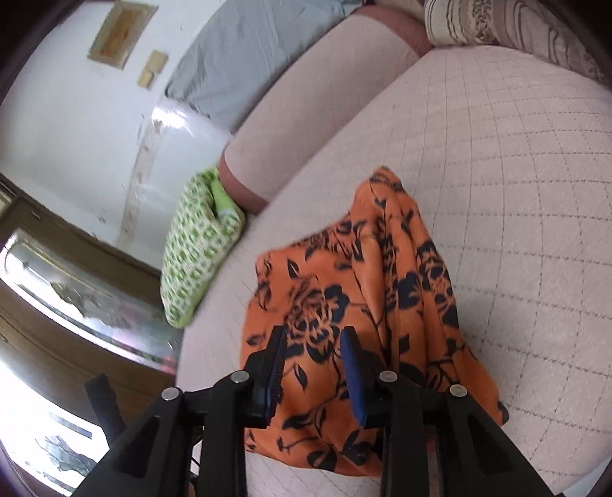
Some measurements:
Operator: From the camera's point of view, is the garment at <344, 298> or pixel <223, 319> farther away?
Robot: pixel <223, 319>
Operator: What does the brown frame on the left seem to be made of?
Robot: Wood
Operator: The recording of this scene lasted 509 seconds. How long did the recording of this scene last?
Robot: The recording lasted 509 seconds.
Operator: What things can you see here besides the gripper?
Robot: Orange floral cloth, cushions, quilted cover, brown-framed glass panes
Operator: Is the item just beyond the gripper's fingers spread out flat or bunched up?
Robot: Loosely bunched up
